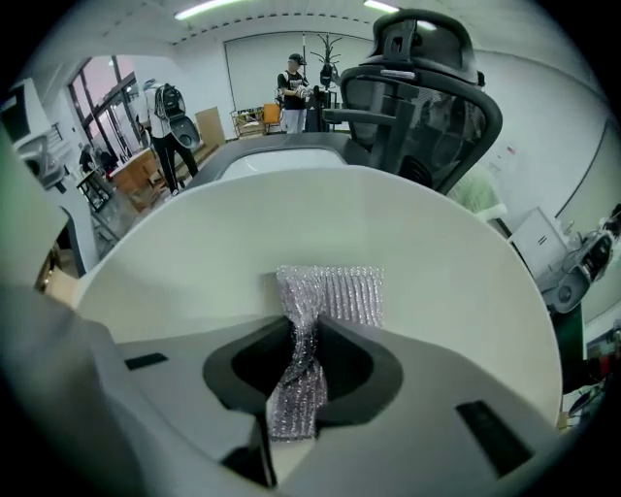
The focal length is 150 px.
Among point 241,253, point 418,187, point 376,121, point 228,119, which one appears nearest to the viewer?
point 418,187

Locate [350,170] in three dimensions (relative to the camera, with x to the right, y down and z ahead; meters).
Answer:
(0.026, -0.046, 0.084)

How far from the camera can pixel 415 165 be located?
39.8cm

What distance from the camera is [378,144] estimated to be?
0.691 feet

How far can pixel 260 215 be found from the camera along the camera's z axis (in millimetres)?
89

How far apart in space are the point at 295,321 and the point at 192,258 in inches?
3.25

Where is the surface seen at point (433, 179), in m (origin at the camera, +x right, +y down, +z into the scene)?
(0.405, -0.213, 0.368)

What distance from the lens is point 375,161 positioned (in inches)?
9.37

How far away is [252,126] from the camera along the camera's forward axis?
8.754ft

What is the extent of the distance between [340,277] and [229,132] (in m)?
4.484

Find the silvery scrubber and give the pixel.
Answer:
(328, 290)

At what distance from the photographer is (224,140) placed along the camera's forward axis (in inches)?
117.60

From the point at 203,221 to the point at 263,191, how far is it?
42 mm

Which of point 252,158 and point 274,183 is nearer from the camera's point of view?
point 274,183

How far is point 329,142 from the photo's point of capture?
43.9cm

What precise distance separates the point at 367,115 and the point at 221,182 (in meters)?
0.215

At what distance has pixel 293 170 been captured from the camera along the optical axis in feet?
0.263

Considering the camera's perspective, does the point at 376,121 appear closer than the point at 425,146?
Yes
